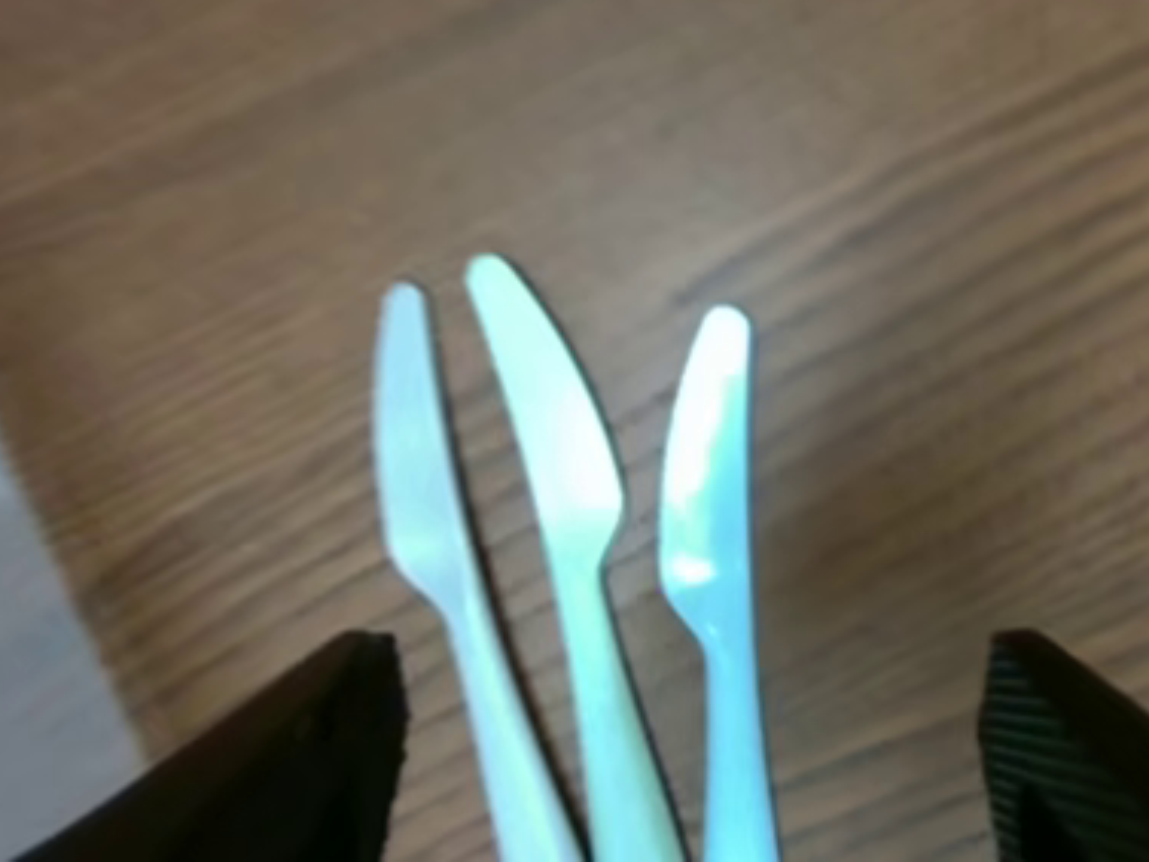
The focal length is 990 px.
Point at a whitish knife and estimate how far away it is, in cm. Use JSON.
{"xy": [702, 479], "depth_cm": 24.1}
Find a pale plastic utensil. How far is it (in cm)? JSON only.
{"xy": [425, 525], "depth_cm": 24.8}
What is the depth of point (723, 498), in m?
0.24
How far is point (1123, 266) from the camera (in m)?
0.24
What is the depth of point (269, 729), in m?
0.07
